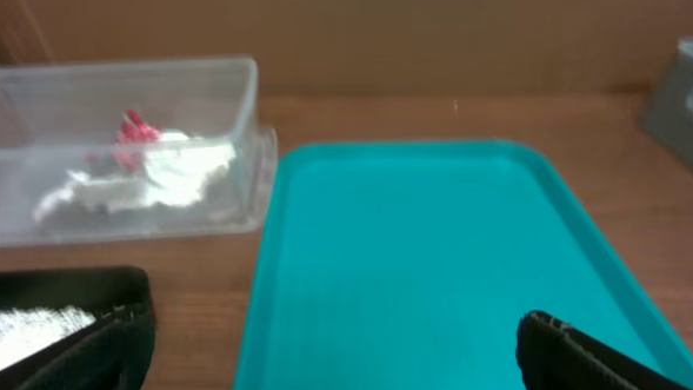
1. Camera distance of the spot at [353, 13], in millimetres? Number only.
525
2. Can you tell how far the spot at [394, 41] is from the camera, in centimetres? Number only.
55.0
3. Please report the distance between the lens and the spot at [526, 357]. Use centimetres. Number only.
9.4
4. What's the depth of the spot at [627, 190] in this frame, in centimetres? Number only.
41.5
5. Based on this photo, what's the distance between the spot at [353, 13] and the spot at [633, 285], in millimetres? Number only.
447
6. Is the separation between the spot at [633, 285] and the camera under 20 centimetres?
no
